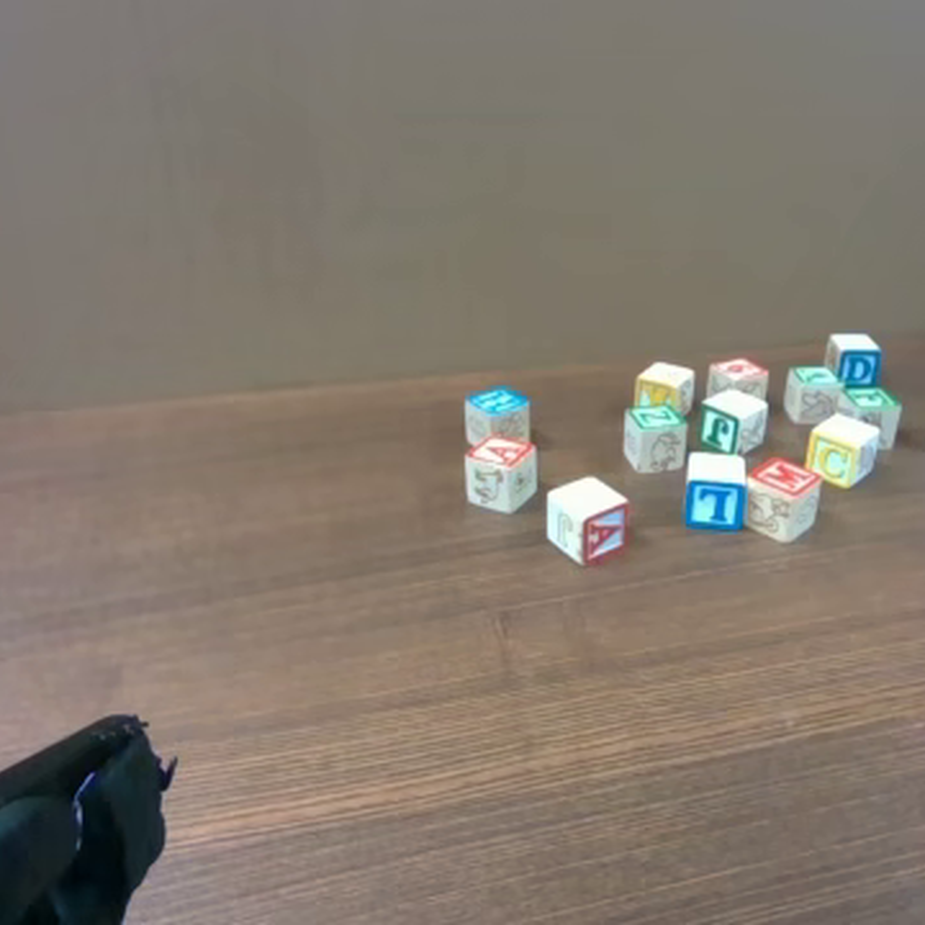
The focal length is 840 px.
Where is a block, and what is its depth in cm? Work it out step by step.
Pixel: (589, 510)
Opposite edges: (588, 479), (588, 563)
Size in the image = 563 - 479 = 84 px
Physical size ≈ 4.3 cm
Depth = focal length × physical size / size in the image = 840 × 4.3 / 84 = 43.0 cm
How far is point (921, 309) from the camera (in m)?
0.697
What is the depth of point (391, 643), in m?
0.364
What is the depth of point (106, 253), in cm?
52.7
